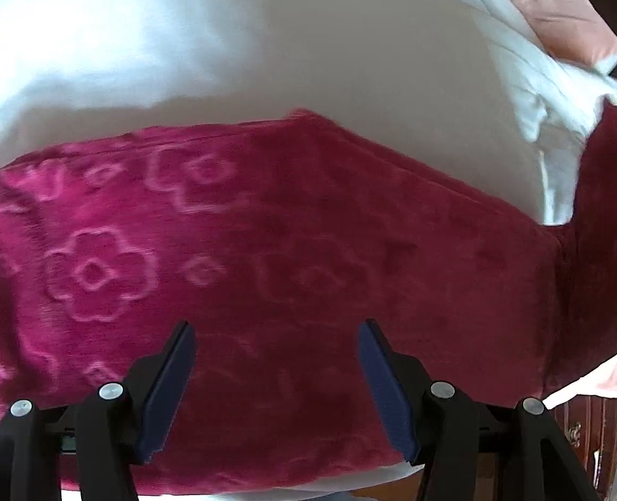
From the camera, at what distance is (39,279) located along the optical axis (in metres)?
0.168

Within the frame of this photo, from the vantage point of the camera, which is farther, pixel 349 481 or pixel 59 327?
pixel 349 481

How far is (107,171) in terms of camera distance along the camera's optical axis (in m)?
0.196

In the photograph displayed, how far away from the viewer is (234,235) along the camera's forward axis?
220 millimetres

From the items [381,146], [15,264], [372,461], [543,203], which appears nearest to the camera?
[15,264]

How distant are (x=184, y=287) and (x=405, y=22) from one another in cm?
43.6

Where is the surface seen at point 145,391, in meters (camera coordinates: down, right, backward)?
(0.037, -0.041, -0.073)

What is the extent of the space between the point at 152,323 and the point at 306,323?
0.344ft

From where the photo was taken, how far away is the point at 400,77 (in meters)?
0.331

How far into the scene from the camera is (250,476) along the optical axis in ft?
0.575

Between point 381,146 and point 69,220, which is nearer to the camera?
point 69,220

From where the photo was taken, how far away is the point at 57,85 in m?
0.225

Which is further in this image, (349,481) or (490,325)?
(490,325)

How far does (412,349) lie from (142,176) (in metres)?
0.246

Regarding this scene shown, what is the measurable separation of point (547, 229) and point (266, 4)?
0.444 m

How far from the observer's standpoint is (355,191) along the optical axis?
249mm

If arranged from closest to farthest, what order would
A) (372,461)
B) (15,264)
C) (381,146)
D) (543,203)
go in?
(15,264)
(372,461)
(381,146)
(543,203)

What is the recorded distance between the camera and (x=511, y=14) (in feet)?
2.783

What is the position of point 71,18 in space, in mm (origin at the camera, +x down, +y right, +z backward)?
(-264, -261, -229)

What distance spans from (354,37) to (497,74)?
10.62 inches

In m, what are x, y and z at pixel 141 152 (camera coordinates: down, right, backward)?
(-0.070, -0.118, -0.206)

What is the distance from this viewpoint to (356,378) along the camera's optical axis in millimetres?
230

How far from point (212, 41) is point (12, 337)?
1.039ft
